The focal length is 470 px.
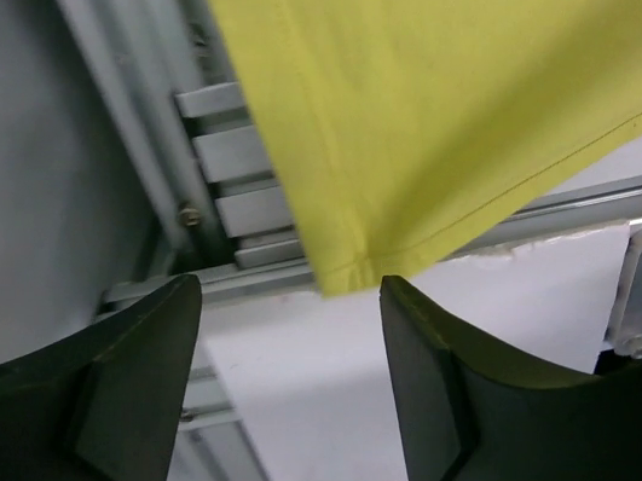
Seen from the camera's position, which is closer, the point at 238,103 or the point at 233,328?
the point at 238,103

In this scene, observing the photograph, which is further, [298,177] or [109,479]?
[298,177]

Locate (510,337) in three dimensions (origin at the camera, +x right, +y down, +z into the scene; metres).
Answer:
(0.095, 0.049, 0.238)

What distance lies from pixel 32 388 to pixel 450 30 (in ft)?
0.508

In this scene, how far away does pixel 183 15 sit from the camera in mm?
160

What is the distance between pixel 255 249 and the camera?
0.720ft

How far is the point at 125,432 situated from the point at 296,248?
0.435 ft

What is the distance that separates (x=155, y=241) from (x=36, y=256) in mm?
60

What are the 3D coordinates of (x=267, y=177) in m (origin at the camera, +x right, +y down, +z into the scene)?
(-0.023, -0.027, 0.200)

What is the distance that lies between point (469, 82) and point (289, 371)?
158 millimetres

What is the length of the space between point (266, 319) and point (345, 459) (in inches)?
5.39

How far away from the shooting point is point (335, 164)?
183mm

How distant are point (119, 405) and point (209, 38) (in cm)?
12.9

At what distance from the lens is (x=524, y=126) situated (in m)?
0.178

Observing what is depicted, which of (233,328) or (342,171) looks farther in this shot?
(233,328)

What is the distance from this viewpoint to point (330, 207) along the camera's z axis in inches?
7.52

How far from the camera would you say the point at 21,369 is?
0.076 meters

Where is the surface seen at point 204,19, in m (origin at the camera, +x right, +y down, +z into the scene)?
(-0.040, -0.077, 0.162)

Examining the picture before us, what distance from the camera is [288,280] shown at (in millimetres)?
213

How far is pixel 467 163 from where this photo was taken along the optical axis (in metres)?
0.185

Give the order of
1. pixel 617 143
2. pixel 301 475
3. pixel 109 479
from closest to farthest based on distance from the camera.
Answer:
pixel 109 479 → pixel 617 143 → pixel 301 475

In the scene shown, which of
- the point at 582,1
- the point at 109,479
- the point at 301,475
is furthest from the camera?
the point at 301,475

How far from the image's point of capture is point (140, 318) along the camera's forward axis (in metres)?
0.105
